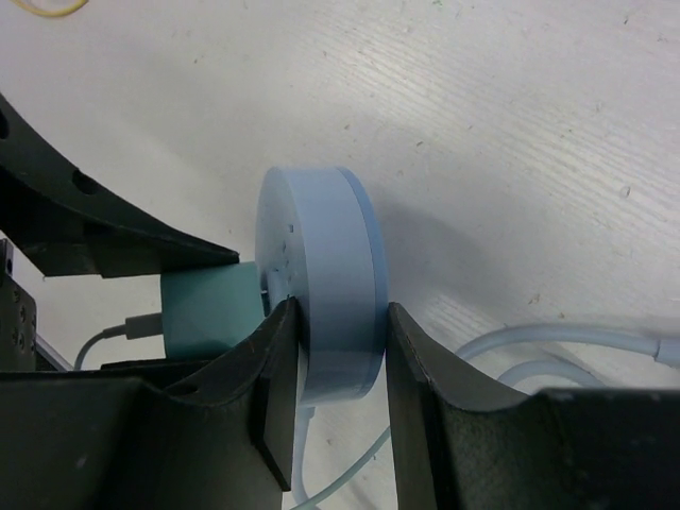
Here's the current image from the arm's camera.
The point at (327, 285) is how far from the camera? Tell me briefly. Around 13.2 centimetres.
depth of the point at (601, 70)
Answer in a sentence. The camera is 18.9 centimetres from the point at (601, 70).
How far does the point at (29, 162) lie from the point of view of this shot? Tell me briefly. Somewhere near 10.9 centimetres.
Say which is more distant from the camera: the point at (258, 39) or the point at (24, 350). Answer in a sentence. That's the point at (258, 39).
